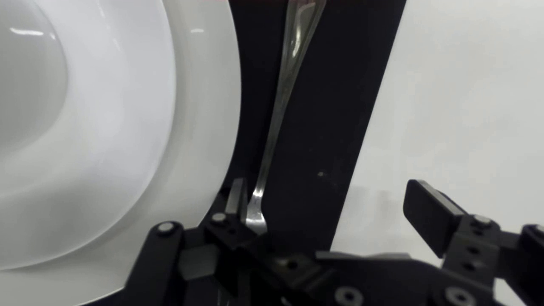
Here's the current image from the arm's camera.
<question>For this image, determine the depth of the smooth white tabletop at pixel (459, 84). Measure in inches. Digits only.</question>
<answer>6.4</answer>
<question>At what distance from the camera does the slender metal utensil at pixel (278, 101) appear (inches)? Digits only.</question>
<answer>6.2</answer>
<question>What's the camera's distance to the smaller plate at pixel (140, 84) (inches)? Digits only.</question>
<answer>5.2</answer>
<question>Find the distance between pixel (158, 128) and the camera. Measure in inches. Digits only.</question>
<answer>5.2</answer>
